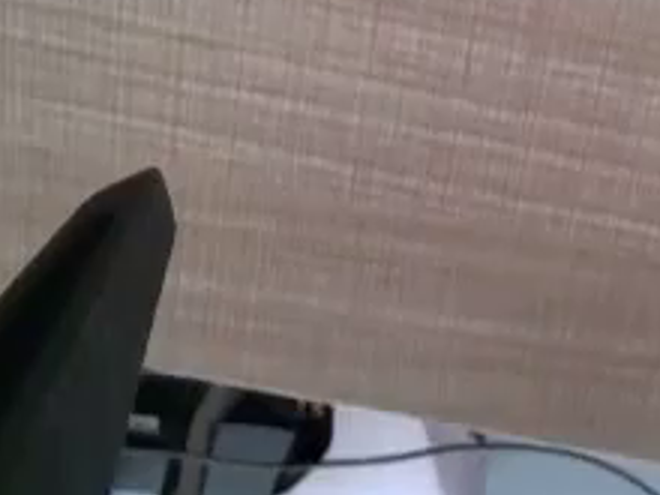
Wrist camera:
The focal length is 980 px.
Seen from the camera, the surface at (196,163) lies at a depth of 26.0cm.
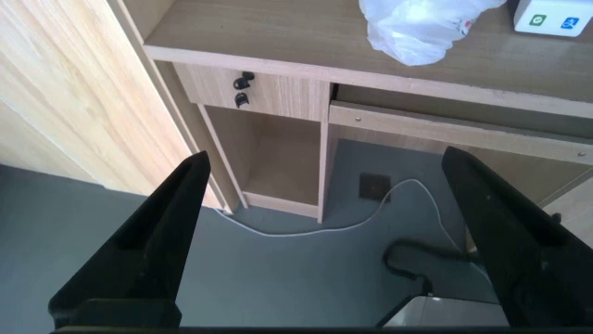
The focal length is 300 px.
Seen from the camera, the surface at (455,114) lies at a depth of 54.3cm.
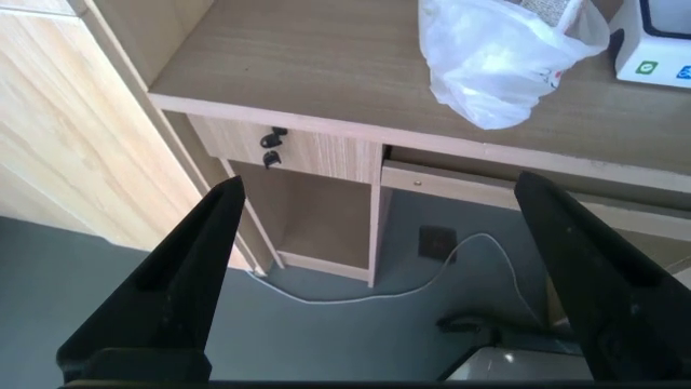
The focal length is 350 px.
Seen from the camera, the surface at (118,201) lies at a depth of 79.6cm.
